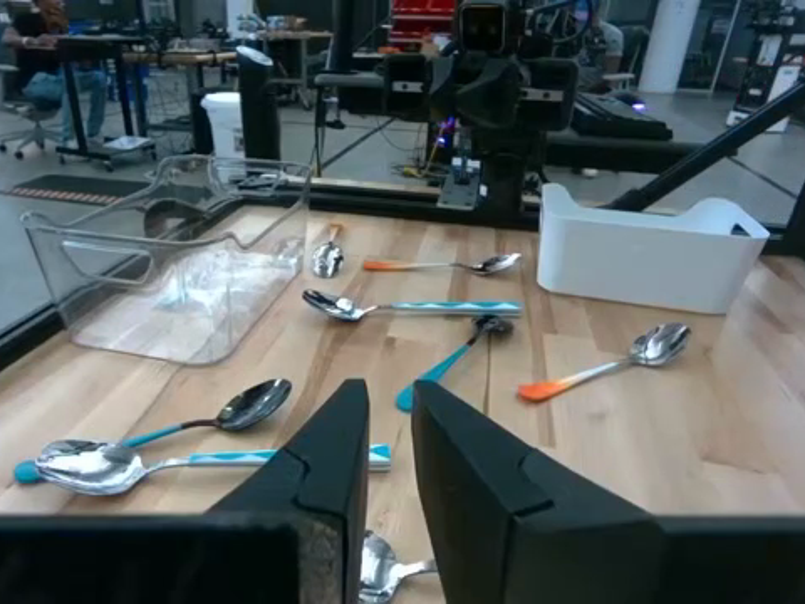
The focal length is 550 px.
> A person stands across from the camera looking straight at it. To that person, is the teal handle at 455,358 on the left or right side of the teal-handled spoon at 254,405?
left
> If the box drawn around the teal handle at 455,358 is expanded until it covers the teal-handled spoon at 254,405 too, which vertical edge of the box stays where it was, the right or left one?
right
